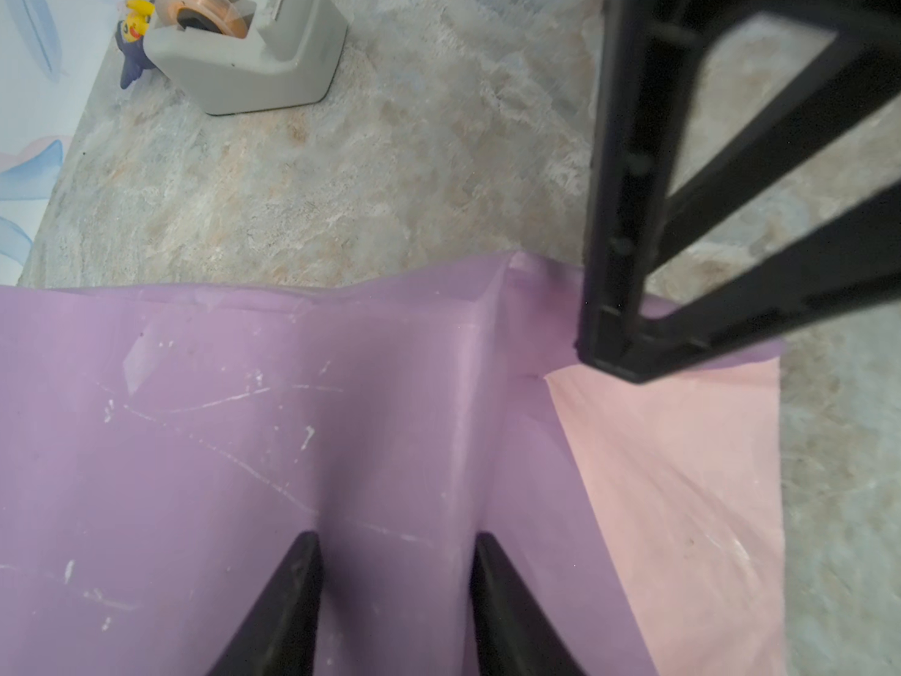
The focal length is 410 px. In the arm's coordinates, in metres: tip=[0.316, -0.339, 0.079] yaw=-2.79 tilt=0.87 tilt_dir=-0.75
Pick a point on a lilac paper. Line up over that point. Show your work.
Lilac paper: pixel (170, 424)
Where the gripper would land: (396, 556)
Error right in the picture ≈ -0.069 m
Error up in the picture ≈ 0.029 m
Picture right, in the arm's axes = (cos(yaw), sin(yaw)) = (cos(-2.79), sin(-2.79)) = (-0.939, -0.344)
Picture up, in the arm's axes = (-sin(yaw), cos(yaw)) = (0.344, -0.939)
Move = error right × picture right + error up × picture up = -0.069 × (-0.939, -0.344) + 0.029 × (0.344, -0.939) = (0.075, -0.003) m
Target = tip + move = (0.316, -0.339) + (0.075, -0.003) = (0.391, -0.342) m
Distance to move = √(0.075² + (-0.003)²) = 0.075 m
Lined up already (within 0.02 m)? 0.075 ≥ 0.02, so no
